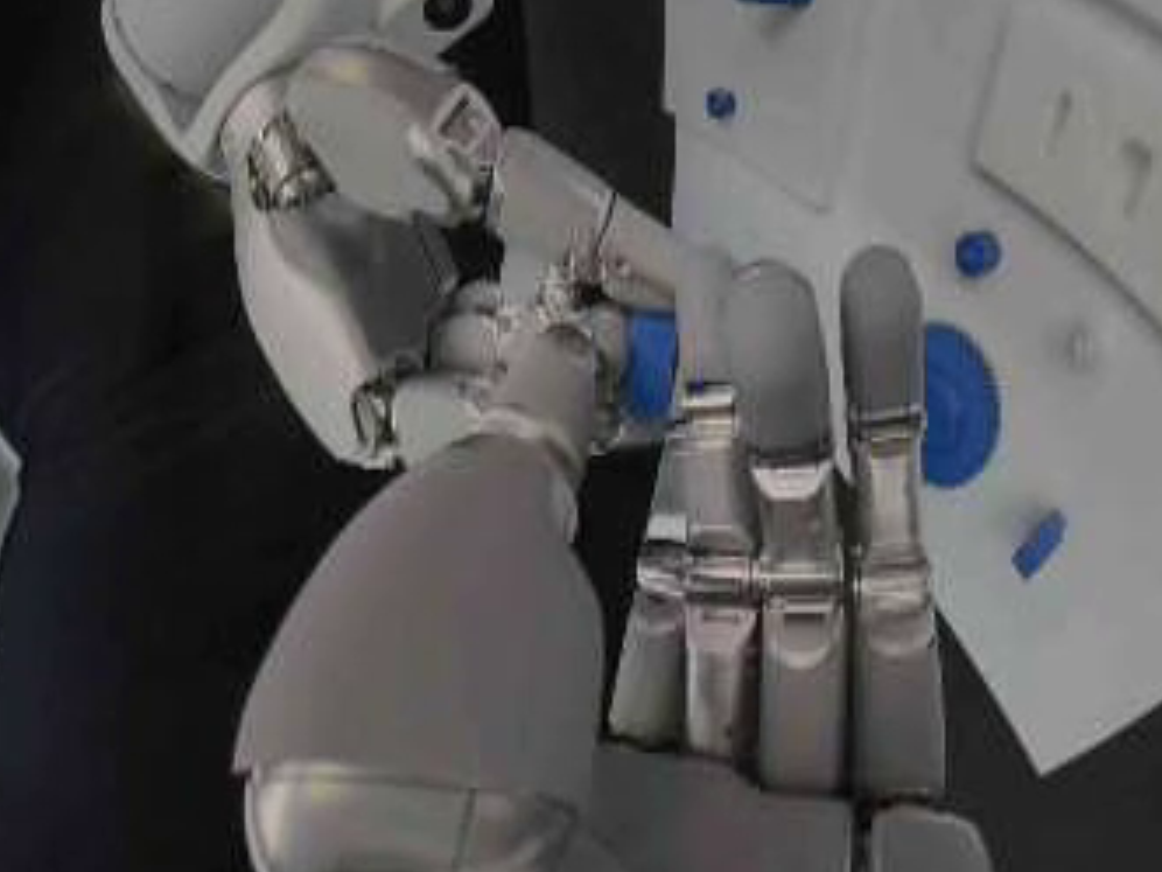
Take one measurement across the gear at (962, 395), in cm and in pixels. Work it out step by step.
Real size ≈ 5.0 cm
Edges: (962, 334), (962, 485)
Apparent size = 485 − 334 = 151 px
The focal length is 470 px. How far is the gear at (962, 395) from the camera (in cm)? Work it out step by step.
Depth = focal length × real size ÷ apparent size = 470 × 5.0 ÷ 151 = 15.6 cm
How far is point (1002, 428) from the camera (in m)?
0.150
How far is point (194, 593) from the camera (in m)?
0.594
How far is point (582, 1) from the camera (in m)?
0.358
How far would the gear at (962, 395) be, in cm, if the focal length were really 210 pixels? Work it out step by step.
Depth = focal length × real size ÷ apparent size = 210 × 5.0 ÷ 151 = 7.0 cm
